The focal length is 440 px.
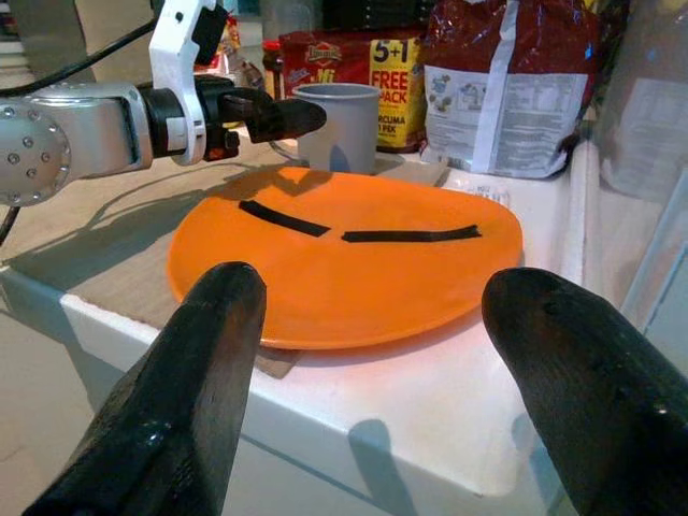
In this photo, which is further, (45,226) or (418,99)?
(418,99)

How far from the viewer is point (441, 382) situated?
0.181 m

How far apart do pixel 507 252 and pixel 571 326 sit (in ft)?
0.636

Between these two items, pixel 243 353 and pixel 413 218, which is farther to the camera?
pixel 413 218

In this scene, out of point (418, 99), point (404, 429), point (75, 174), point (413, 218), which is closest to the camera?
point (404, 429)

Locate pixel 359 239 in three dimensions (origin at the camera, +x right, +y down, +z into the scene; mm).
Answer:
(9, -10, 291)

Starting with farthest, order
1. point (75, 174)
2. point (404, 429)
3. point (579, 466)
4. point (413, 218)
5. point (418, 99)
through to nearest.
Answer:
point (418, 99) > point (413, 218) > point (75, 174) > point (404, 429) > point (579, 466)

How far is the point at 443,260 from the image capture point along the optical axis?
25.9cm

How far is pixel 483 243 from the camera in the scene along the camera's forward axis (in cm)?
27.2

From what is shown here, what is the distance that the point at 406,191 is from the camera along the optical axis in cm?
34.9

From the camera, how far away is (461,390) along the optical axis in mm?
177

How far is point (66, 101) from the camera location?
24.5 cm

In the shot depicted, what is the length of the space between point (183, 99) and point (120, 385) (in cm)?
26.4

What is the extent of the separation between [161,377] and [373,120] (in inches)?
15.01

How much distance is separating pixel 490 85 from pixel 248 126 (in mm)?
232

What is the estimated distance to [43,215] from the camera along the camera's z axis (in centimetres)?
33.5

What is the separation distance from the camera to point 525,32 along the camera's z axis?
37.9cm

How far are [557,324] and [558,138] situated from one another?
1.237ft

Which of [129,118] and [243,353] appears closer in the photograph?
[243,353]

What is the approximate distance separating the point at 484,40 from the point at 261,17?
35.8cm

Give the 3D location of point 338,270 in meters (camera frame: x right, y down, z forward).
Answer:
(-0.005, 0.010, 0.255)

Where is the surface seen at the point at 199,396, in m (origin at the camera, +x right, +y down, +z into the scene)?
(-0.021, 0.020, 0.062)

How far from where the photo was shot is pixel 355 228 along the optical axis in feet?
0.999
